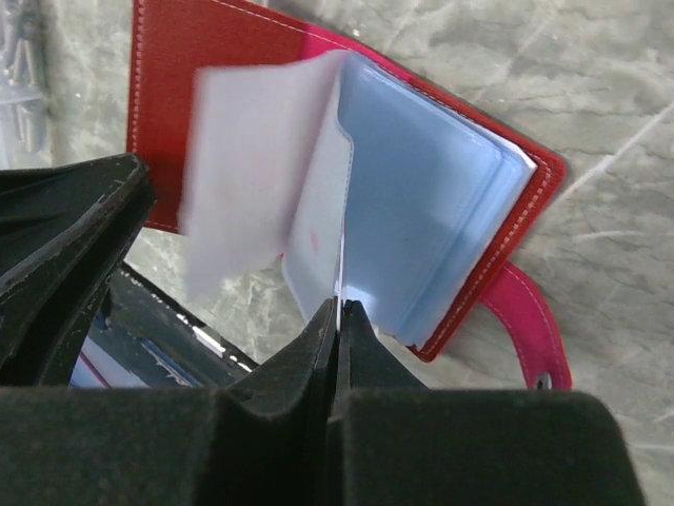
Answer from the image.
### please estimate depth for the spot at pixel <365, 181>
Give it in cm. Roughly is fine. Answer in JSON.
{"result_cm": 17}

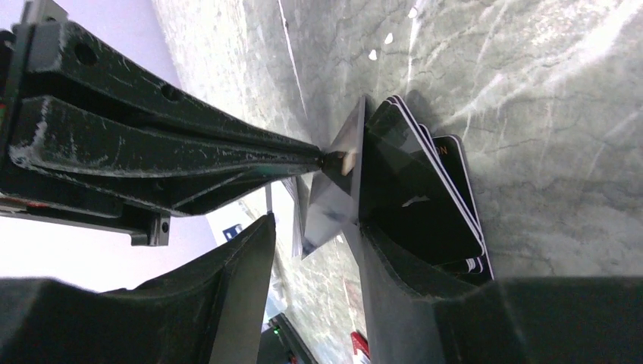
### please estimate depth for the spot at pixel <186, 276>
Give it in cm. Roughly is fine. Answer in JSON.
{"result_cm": 8}

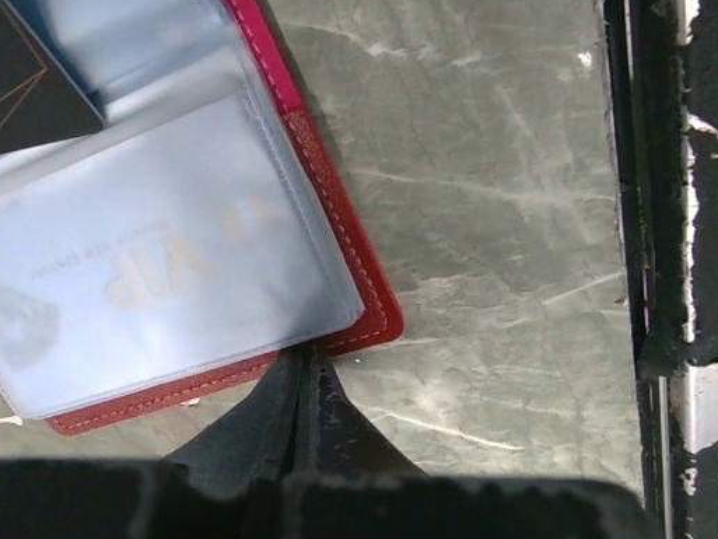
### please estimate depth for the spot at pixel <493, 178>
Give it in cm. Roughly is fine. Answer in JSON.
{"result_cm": 12}

